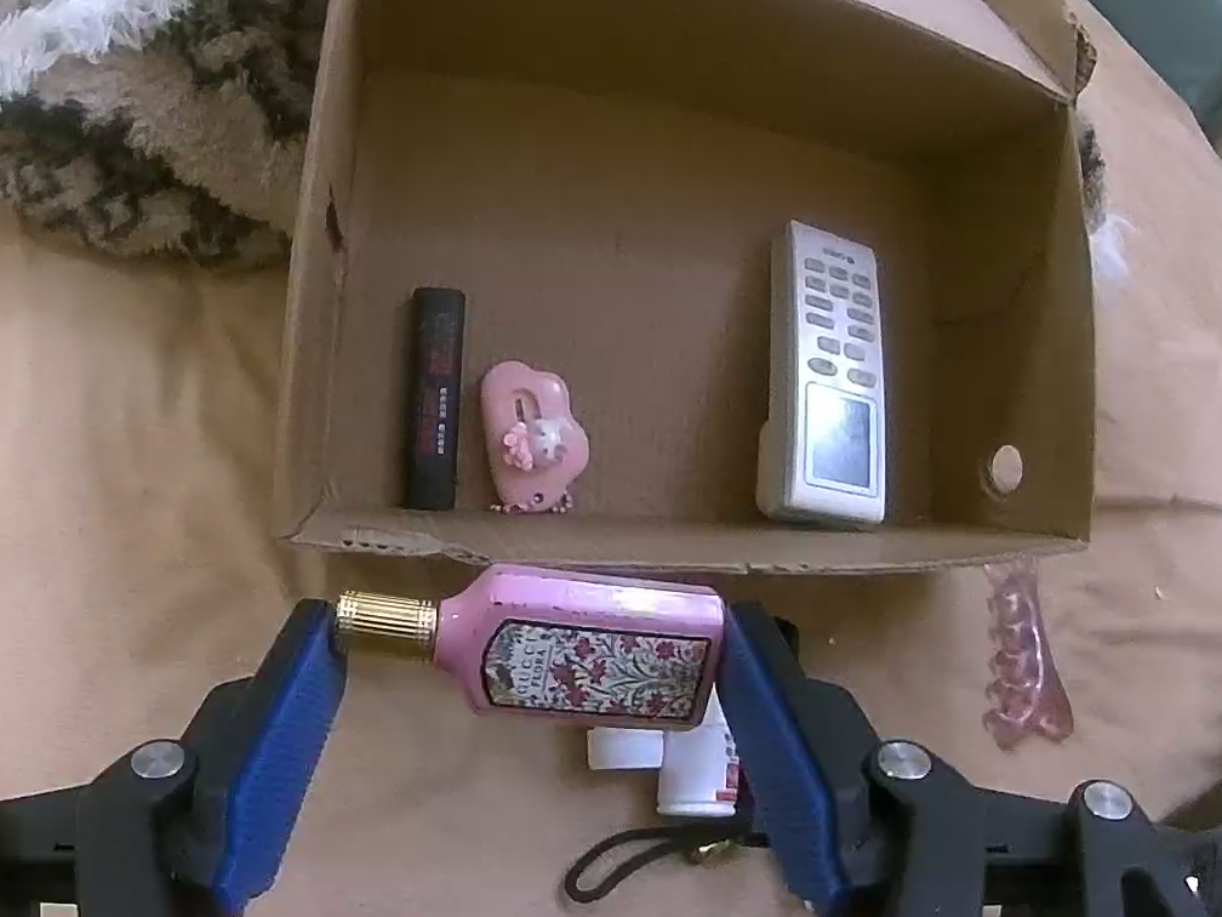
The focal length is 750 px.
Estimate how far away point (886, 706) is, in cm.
25.5
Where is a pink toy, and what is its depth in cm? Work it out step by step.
Pixel: (534, 438)
Edges: (487, 444), (582, 427)
Size in pixels = sqrt((582 - 487)^2 + (444 - 427)^2) = 97 px
Real size ≈ 3.4 cm
Distance from the camera = focal length * real size / size in pixels = 750 * 3.4 / 97 = 26.3 cm
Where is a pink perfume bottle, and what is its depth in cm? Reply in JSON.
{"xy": [588, 650], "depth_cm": 10.5}
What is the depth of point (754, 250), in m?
0.30
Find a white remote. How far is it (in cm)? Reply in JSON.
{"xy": [831, 375], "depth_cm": 26.4}
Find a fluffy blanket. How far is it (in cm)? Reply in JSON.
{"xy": [115, 78], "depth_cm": 22.4}
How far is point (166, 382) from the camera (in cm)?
25.6
